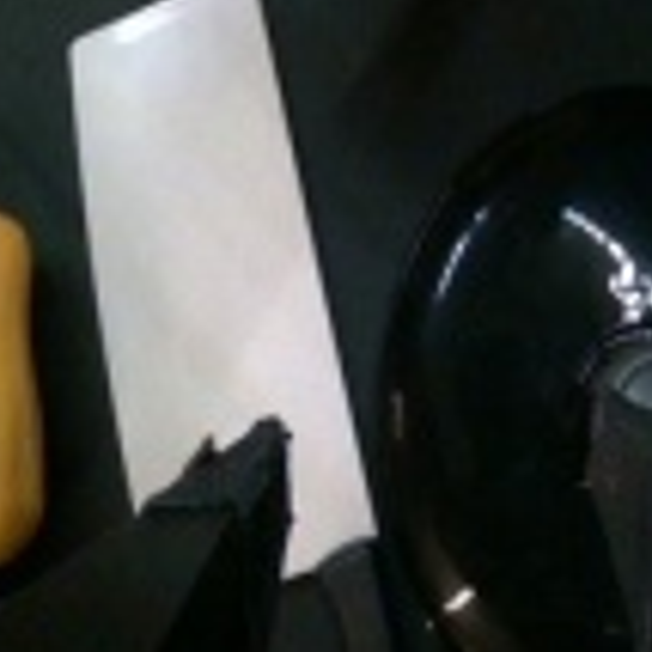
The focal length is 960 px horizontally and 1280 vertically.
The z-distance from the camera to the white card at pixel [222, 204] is 220 mm.
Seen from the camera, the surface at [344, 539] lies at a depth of 211 mm.
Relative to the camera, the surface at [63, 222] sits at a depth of 224 mm.
